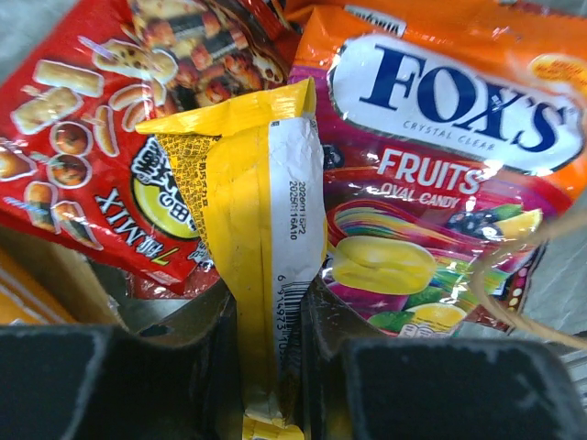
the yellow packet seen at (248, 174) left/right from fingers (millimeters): 13 left
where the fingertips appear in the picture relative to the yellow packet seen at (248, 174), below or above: below
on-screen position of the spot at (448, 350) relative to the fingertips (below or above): below
